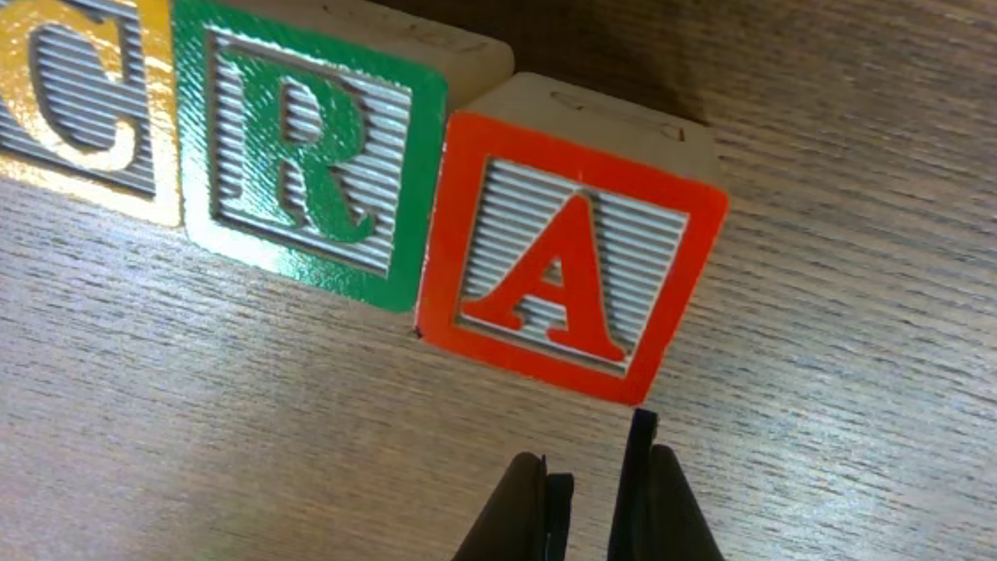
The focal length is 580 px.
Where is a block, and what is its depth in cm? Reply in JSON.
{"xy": [579, 215], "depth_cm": 6.0}
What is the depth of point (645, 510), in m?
0.07
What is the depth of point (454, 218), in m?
0.06
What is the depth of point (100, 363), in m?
0.13
